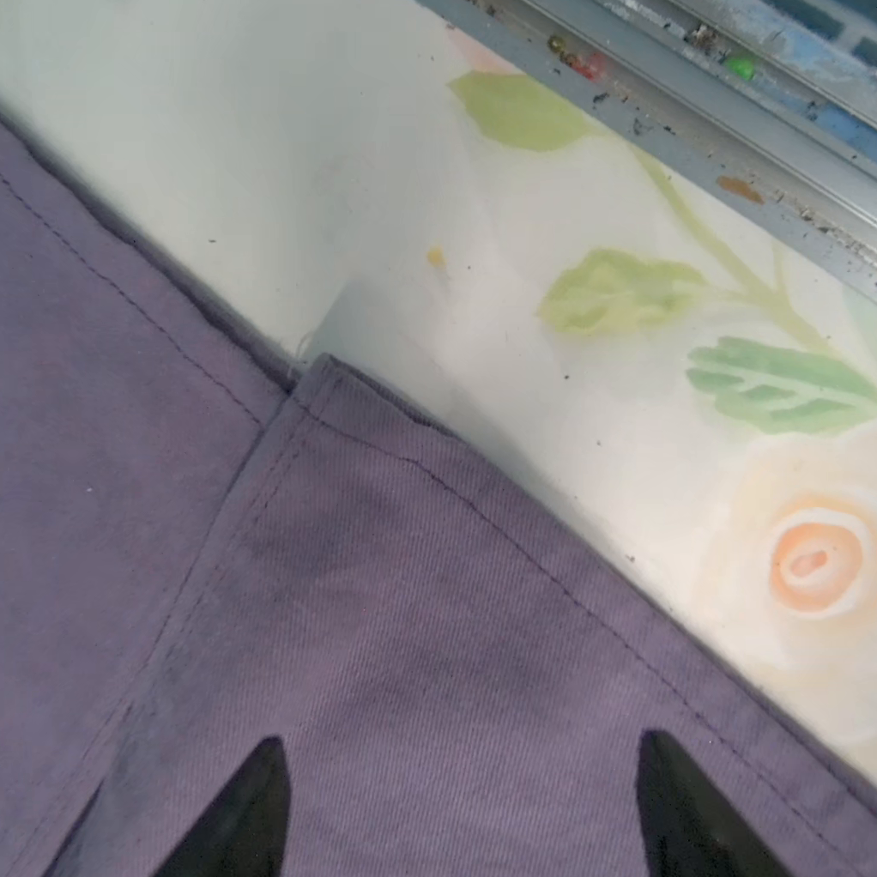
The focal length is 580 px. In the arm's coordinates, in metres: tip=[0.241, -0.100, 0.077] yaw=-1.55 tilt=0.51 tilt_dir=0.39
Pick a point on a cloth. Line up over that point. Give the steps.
Cloth: at (17, 553)
Where the gripper would land: (497, 620)
Error right in the picture ≈ -0.154 m
Error up in the picture ≈ 0.011 m
Picture right, in the arm's axes = (cos(yaw), sin(yaw)) = (cos(-1.55), sin(-1.55)) = (0.021, -1.000)
Picture up, in the arm's axes = (-sin(yaw), cos(yaw)) = (1.000, 0.021)
Move = error right × picture right + error up × picture up = -0.154 × (0.021, -1.000) + 0.011 × (1.000, 0.021) = (0.008, 0.154) m
Goal = tip + move = (0.241, -0.100) + (0.008, 0.154) = (0.249, 0.054) m
Distance to move = √(0.008² + 0.154²) = 0.154 m
Lined up to begin with (within 0.02 m)? 0.154 ≥ 0.02, so no
